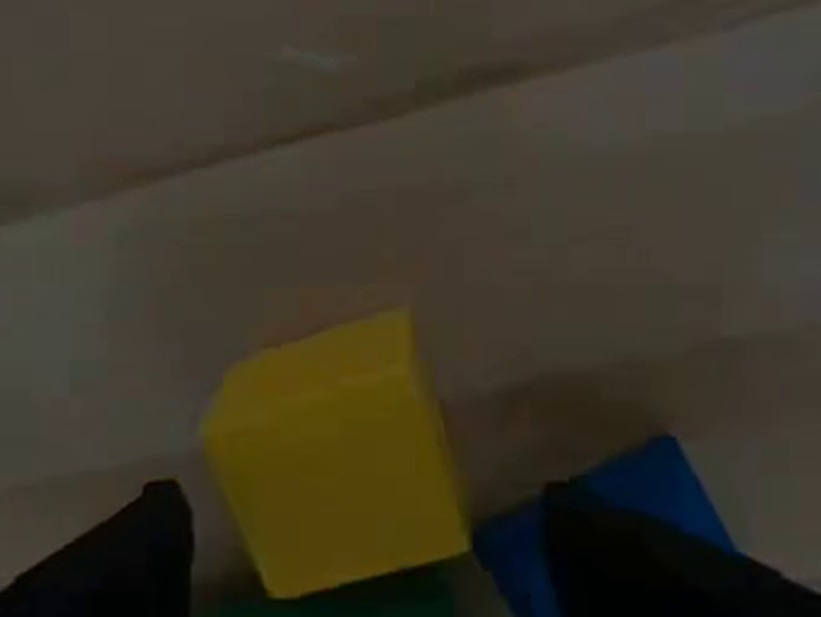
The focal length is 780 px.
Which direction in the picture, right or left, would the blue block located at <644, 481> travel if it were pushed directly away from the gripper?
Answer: right
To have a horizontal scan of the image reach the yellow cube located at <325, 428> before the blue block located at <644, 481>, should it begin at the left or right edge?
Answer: left
